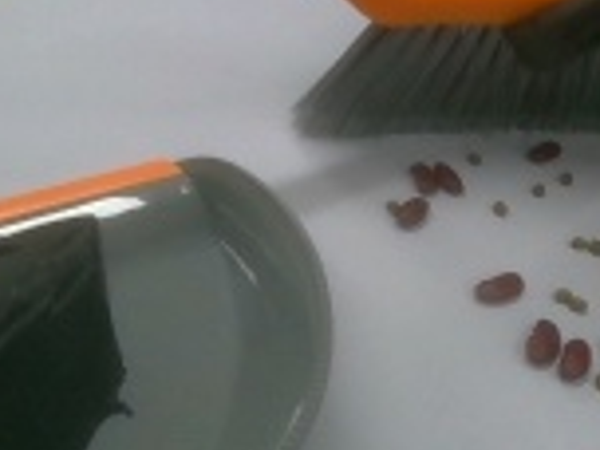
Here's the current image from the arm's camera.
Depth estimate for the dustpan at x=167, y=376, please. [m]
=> 0.222 m.
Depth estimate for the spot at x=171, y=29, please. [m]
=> 0.371 m.
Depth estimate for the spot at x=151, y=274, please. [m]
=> 0.248 m.
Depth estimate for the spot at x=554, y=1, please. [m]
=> 0.268 m.
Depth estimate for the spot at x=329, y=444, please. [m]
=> 0.211 m.
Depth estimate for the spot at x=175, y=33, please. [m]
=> 0.367 m.
